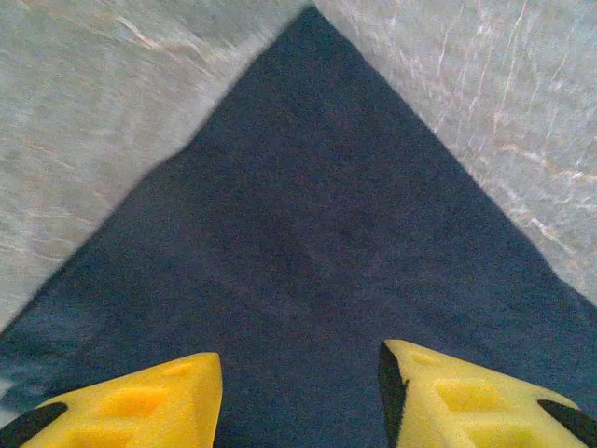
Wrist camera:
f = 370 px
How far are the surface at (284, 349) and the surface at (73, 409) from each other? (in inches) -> 3.9 inches
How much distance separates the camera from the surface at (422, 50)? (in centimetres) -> 13.9 centimetres
